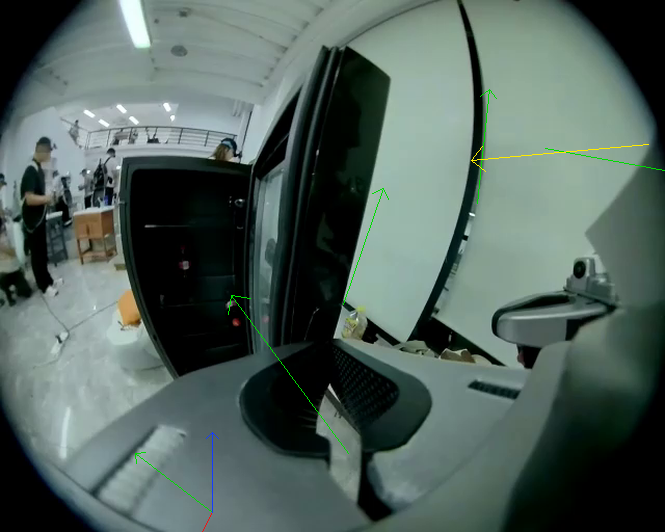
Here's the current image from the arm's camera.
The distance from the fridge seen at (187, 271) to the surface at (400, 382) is 76.4 cm.
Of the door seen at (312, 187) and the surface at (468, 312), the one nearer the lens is the door seen at (312, 187).
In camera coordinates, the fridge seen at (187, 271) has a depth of 51.1 cm.
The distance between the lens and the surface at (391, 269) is 63.7 cm.
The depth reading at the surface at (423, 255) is 53.0 cm.
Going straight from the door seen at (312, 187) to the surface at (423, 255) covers 56.7 cm.
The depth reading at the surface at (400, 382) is 5.1 cm.
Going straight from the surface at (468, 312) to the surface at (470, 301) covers 4.3 cm.
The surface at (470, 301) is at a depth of 46.8 cm.
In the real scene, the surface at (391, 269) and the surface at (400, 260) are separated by 5.9 cm, point to point.
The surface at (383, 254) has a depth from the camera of 66.0 cm.
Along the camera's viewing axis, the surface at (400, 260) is 60.1 cm out.
